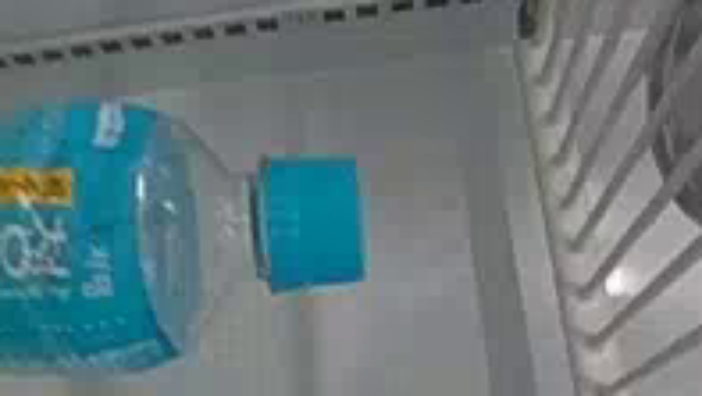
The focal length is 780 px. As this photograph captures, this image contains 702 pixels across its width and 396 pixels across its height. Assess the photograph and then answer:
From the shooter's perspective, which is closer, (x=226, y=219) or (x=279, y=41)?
(x=226, y=219)

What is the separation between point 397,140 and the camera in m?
0.34

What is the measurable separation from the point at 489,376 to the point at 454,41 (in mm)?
140

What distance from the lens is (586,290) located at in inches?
10.84

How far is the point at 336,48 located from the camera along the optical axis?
34.1 centimetres

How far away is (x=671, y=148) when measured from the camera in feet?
0.66

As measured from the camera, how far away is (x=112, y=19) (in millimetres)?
318

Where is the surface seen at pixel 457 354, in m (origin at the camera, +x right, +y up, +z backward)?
(0.040, -0.062, -0.315)

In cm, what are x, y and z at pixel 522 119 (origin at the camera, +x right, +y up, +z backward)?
(6.9, 3.3, -34.1)

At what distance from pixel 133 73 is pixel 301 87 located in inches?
3.01

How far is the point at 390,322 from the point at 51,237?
0.619 feet

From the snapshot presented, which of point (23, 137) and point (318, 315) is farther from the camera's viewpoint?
point (318, 315)

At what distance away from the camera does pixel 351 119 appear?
0.34 metres

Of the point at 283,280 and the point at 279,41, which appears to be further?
the point at 279,41

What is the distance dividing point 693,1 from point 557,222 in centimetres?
12.0

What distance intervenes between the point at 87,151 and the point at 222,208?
0.113 feet

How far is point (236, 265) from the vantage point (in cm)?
18.6

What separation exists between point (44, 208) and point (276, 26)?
0.20 metres

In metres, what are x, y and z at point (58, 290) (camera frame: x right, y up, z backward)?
(-0.061, -0.019, -0.153)

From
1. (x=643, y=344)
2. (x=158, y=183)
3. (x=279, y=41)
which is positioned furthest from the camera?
(x=279, y=41)

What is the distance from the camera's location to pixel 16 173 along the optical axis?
157 millimetres

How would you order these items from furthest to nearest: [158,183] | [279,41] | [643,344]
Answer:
[279,41] → [643,344] → [158,183]

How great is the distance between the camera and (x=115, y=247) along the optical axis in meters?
0.15
